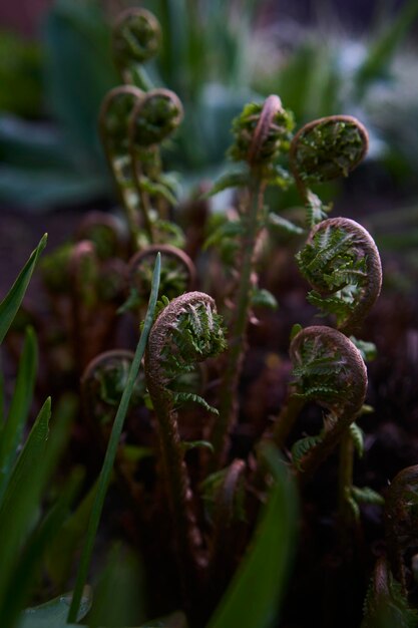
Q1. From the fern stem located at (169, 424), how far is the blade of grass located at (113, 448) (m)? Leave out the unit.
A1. 0.052

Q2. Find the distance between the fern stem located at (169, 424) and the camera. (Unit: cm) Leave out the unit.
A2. 43.8

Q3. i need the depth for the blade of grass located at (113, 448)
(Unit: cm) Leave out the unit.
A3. 39.0

